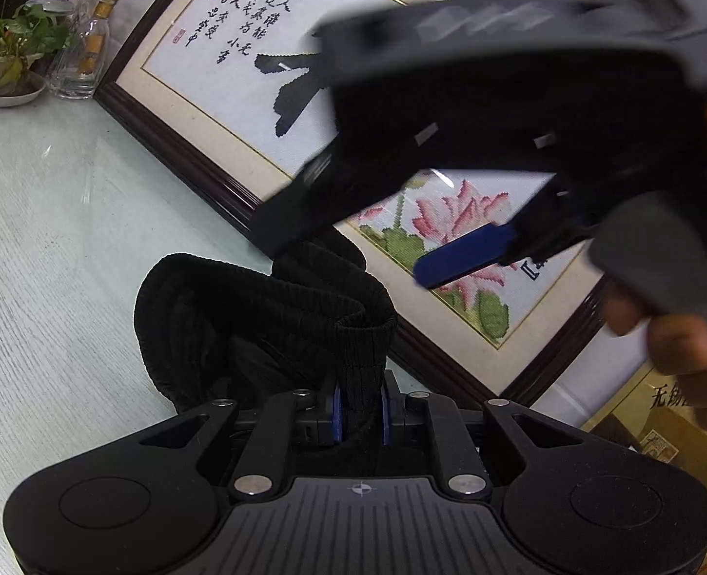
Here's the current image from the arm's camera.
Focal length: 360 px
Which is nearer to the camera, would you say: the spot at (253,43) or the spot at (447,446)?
The spot at (447,446)
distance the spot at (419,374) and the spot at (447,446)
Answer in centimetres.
38.7 cm
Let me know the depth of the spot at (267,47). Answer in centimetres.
41.5 cm
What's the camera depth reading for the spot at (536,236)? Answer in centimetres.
12.9 cm
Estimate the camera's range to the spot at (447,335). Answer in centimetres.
43.9 cm
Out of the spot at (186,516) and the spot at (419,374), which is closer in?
The spot at (186,516)
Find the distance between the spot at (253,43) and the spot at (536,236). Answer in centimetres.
48.2 cm
